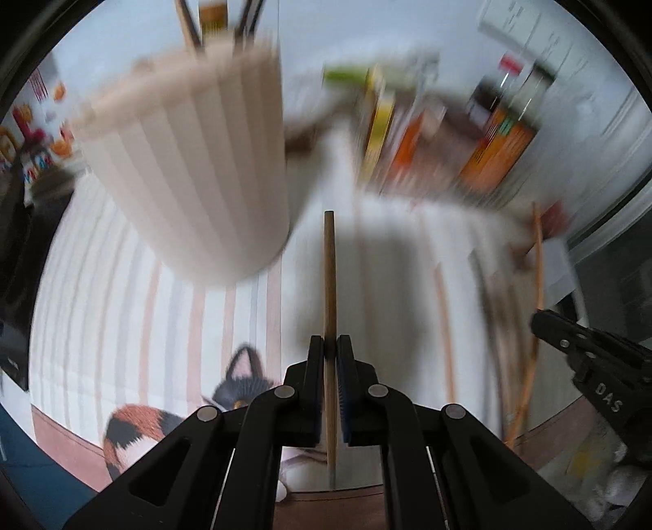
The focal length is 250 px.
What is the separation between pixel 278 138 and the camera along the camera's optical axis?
0.17 metres

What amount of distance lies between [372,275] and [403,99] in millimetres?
204

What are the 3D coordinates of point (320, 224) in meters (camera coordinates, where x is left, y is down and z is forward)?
(0.008, -0.067, 0.306)

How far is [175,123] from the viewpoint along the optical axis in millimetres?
89

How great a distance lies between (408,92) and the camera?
197 mm

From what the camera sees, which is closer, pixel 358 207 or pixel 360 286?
pixel 360 286

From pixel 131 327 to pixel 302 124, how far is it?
36.1cm

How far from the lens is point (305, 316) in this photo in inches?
10.31

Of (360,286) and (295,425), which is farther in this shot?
(360,286)

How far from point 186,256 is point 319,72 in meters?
0.29

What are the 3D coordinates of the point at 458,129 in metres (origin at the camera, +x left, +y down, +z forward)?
(-0.163, -0.184, 0.237)

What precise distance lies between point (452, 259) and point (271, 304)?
0.24 meters

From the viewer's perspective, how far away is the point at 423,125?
0.782 feet

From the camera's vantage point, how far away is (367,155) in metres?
0.26

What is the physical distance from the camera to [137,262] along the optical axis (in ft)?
0.84

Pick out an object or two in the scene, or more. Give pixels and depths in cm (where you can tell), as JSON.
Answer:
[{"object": "light wooden chopstick", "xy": [329, 277]}, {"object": "cream ribbed utensil holder", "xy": [196, 179], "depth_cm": 12.7}]

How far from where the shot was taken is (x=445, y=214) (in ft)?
1.12

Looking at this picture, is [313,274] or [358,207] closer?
[313,274]
